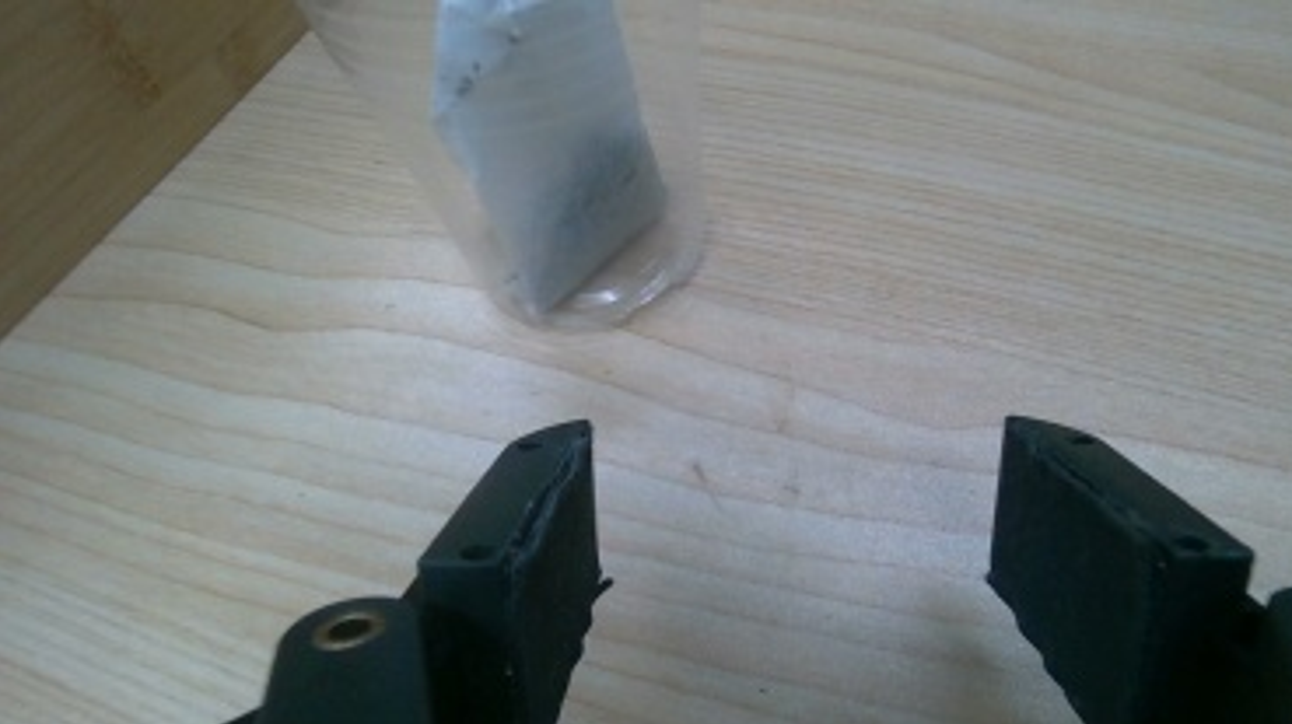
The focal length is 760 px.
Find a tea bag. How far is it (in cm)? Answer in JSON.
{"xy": [537, 117], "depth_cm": 11.5}
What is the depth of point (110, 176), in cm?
16.9
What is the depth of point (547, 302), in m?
0.147
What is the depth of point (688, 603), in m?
0.122
